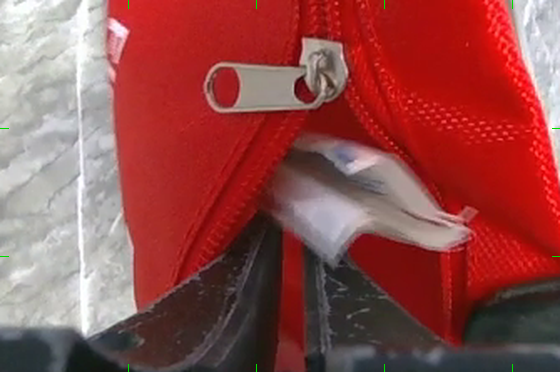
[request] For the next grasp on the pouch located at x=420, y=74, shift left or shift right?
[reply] right
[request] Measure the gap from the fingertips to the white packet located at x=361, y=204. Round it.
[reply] about 0.04 metres
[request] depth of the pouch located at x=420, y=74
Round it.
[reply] about 0.10 metres
